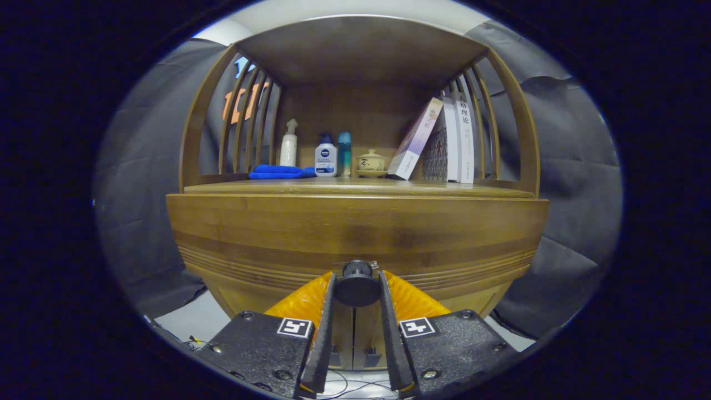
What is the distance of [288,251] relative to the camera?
15.7 centimetres

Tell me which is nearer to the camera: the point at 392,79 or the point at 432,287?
the point at 432,287

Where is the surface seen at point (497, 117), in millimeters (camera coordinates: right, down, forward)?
(690, -491, 581)

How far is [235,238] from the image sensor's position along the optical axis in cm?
15.4

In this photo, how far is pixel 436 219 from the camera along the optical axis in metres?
0.154

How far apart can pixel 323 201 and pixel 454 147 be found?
0.331 meters

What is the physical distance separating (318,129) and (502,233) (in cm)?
51.7

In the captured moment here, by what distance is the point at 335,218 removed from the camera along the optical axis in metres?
0.153

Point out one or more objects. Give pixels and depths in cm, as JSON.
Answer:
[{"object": "lotion bottle", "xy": [325, 158], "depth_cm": 45.0}, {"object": "countertop", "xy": [356, 188], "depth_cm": 15.4}, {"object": "dark round knob", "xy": [357, 283], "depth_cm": 12.1}, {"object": "folded blue cloth", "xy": [278, 171], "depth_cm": 36.0}, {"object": "small lidded cup", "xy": [371, 162], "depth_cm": 42.1}, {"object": "white spray bottle", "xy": [288, 144], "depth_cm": 43.5}]

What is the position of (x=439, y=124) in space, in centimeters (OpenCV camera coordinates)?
(18.9, -21.4, 35.8)

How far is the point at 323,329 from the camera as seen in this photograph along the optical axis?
0.209 ft

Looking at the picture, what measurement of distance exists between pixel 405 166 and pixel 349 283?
11.24 inches

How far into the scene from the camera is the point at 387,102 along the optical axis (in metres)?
0.455

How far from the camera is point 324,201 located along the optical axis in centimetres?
15.0

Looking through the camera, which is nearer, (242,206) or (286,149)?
(242,206)

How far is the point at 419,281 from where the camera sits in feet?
0.534

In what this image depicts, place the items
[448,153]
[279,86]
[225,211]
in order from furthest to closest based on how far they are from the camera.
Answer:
[279,86], [448,153], [225,211]

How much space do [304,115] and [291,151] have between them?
145 millimetres
